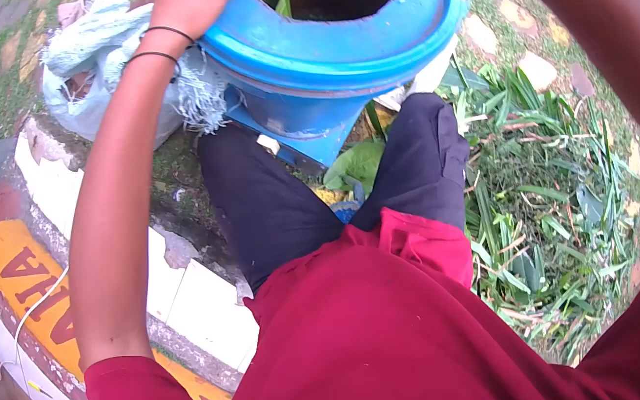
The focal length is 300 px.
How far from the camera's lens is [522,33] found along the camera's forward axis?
1069 millimetres

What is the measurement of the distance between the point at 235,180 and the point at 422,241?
0.33 meters

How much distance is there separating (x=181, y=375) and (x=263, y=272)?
2.343ft

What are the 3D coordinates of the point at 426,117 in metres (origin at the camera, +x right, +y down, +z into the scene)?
(0.207, -0.168, 0.555)

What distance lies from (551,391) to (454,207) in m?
0.39

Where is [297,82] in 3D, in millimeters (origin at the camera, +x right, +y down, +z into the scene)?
(-22, -105, 253)

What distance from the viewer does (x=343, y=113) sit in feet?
1.80

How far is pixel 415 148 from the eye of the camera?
1.780 feet

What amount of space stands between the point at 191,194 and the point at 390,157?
2.572 ft

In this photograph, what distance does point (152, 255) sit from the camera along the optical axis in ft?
2.87

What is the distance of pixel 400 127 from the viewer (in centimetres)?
59.1

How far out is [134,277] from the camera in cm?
21.9

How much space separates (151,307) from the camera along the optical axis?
3.002ft

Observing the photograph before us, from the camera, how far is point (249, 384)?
0.803 feet

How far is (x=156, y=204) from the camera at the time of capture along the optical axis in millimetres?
986

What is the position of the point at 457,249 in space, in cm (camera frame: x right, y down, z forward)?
(21.9, 7.7, 44.0)

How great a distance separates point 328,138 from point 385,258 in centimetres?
33.7
